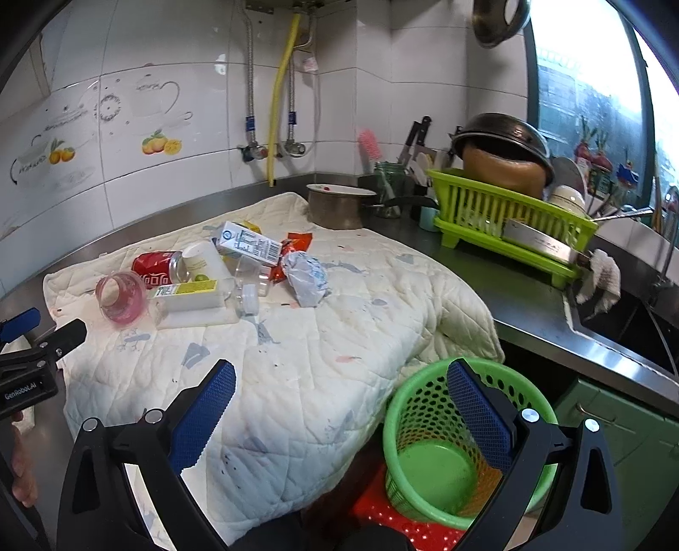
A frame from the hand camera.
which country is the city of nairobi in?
kenya
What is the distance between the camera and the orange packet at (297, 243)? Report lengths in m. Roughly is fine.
0.43 m
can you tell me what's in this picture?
a kitchen counter partly covered by a pale quilted cloth with a pile of empty packaging on it, with a dish rack by the sink and a plastic basket below.
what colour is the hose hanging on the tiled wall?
yellow
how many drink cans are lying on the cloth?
there's one can on the cloth.
